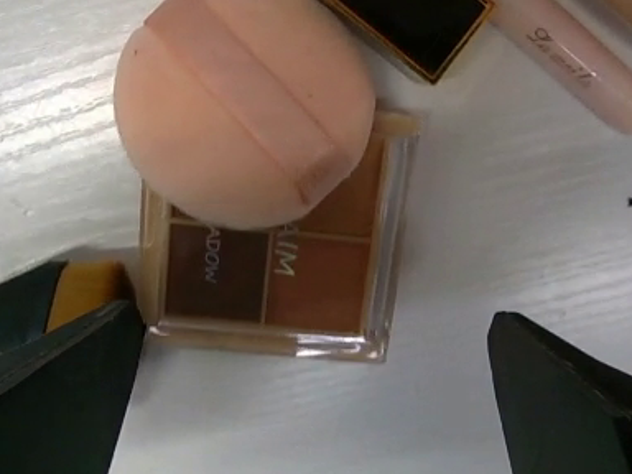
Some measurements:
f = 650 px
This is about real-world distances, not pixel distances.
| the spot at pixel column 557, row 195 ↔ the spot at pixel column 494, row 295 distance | 0.032 m |
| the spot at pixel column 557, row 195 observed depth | 0.174 m |
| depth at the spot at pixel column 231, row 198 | 0.145 m |
